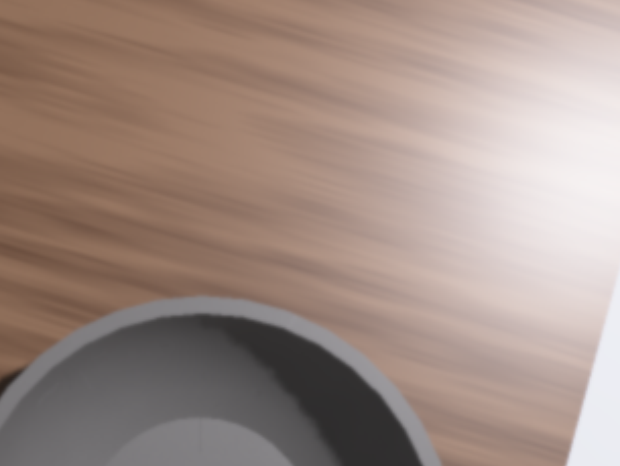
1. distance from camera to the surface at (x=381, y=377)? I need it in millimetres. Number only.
228
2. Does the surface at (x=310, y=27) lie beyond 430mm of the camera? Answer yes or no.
no
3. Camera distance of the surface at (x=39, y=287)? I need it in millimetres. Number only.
255
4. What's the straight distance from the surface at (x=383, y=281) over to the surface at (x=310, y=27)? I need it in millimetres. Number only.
54
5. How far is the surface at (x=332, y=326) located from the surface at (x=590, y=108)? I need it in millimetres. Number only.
69
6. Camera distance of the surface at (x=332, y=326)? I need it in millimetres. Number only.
260
